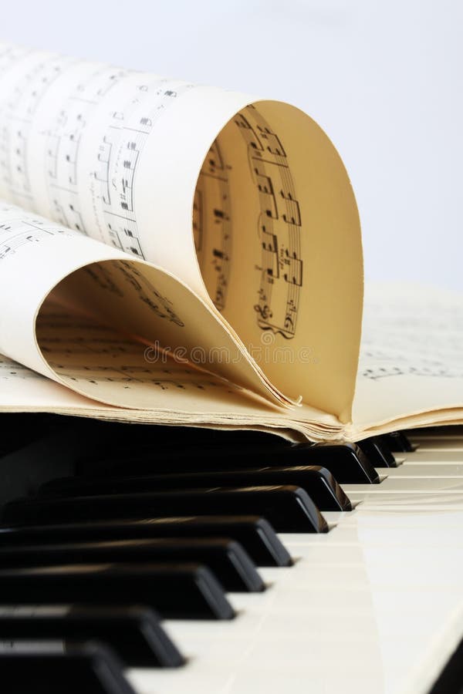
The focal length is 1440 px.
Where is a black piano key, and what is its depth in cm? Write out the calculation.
Position in the image: (221, 479)
Edges: (38, 490), (337, 483)
Span in pixels = sqrt((337 - 38)^2 + (490 - 483)^2) = 299 px
Physical span: about 8.3 cm
Depth = focal length * physical span / span in pixels = 1440 * 8.3 / 299 = 40.0 cm
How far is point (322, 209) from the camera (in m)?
0.456
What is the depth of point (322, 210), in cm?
45.6
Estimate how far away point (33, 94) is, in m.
0.548
